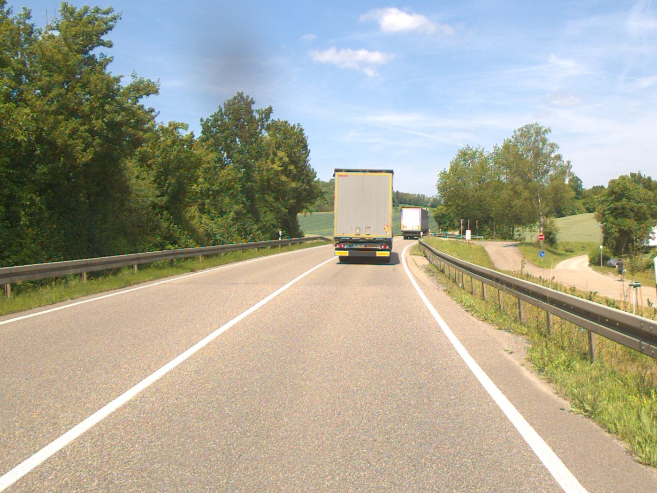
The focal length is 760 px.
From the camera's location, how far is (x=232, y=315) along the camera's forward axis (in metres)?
13.6

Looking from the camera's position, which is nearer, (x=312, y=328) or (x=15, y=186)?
(x=312, y=328)

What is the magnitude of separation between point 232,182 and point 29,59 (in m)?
26.0

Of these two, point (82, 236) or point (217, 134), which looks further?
point (217, 134)

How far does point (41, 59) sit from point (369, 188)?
46.1ft

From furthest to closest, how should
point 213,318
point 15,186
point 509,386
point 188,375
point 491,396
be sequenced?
point 15,186, point 213,318, point 188,375, point 509,386, point 491,396

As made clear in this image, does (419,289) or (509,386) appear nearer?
(509,386)

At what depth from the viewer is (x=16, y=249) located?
2138cm

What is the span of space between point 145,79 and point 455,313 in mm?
15058

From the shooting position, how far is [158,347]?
10.0m

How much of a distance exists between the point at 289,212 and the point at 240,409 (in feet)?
206

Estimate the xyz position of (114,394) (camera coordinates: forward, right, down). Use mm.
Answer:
(7207, -1990, 1310)

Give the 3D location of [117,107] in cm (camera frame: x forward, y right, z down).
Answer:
(2402, -658, -414)

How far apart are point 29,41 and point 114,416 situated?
19.7 meters

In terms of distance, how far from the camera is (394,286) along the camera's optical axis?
67.7 feet

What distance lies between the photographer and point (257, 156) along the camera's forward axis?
6301 cm

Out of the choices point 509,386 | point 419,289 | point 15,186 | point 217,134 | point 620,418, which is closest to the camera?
point 620,418

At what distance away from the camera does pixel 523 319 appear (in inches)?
468

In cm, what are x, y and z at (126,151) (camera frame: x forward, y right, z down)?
(2416, -633, -283)

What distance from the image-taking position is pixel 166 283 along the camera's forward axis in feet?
71.6

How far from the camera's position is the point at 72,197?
84.1 feet

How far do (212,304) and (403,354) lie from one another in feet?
23.6

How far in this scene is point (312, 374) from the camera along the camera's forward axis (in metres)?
8.11
